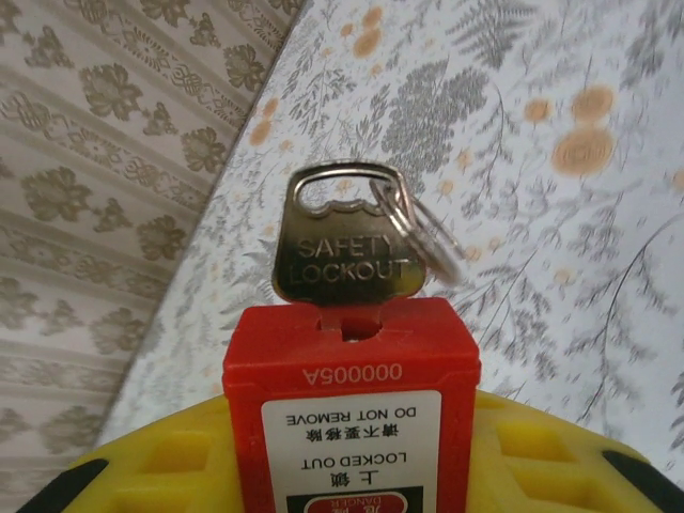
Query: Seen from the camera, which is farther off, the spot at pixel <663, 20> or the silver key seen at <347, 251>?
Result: The spot at pixel <663, 20>
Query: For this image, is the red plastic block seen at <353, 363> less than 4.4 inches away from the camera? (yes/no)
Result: Yes
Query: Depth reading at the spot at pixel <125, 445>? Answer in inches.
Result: About 2.7 inches
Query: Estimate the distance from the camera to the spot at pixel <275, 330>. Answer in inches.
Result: About 2.7 inches
